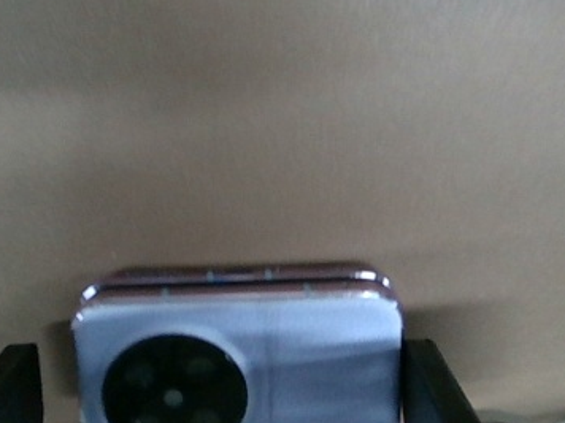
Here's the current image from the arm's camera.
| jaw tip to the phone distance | 2.3 cm |
